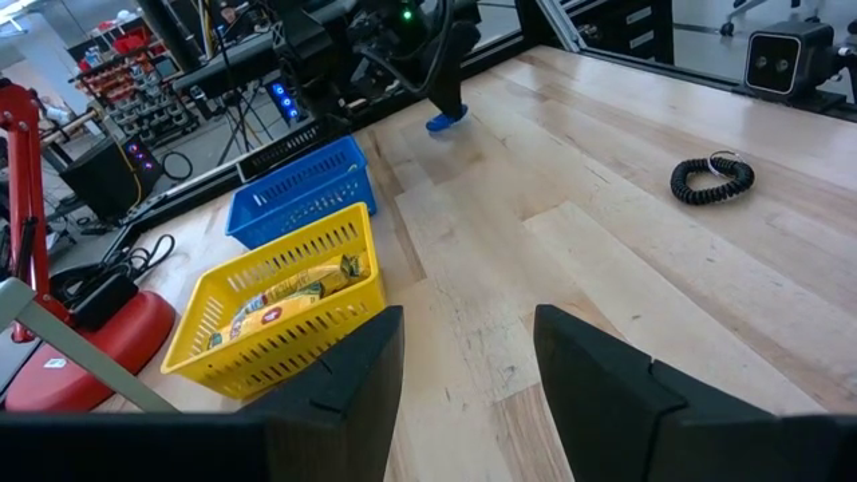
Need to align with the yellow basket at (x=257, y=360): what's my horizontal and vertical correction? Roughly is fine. Left: 127 millimetres, down: 115 millimetres.
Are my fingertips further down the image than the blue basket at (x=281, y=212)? Yes.
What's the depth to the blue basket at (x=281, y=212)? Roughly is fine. 415 millimetres.
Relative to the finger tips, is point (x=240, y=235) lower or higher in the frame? Higher.
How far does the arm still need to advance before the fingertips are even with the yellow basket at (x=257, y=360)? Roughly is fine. 147 millimetres.
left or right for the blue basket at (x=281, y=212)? Left.
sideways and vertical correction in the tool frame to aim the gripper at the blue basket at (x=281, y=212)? Left: 156 millimetres, down: 56 millimetres.
